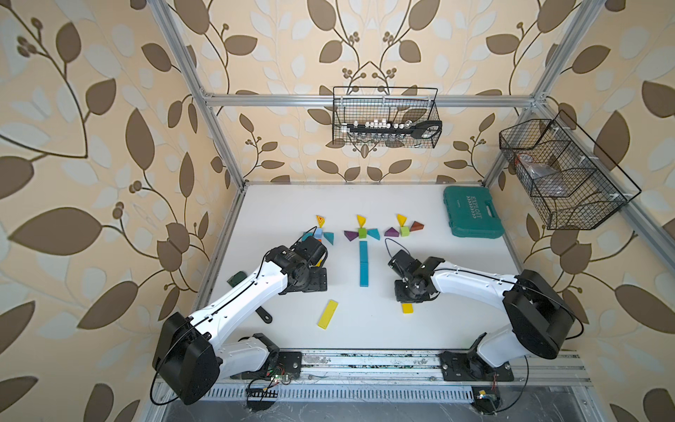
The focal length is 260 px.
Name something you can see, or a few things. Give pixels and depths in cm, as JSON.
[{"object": "yellow triangle block red pattern", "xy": [321, 220], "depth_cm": 106.4}, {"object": "purple triangular prism block", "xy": [351, 235], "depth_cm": 103.4}, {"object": "brown wooden block", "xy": [416, 225], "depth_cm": 104.4}, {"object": "green plastic tool case", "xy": [471, 212], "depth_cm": 105.7}, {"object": "aluminium front rail", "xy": [425, 366], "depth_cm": 76.2}, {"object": "yellow-green rectangular block", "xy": [329, 312], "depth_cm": 85.8}]
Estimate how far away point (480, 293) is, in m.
0.520
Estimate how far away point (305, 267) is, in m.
0.582
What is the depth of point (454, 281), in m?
0.568
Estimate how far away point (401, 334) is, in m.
0.849
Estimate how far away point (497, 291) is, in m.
0.485
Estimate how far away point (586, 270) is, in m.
0.756
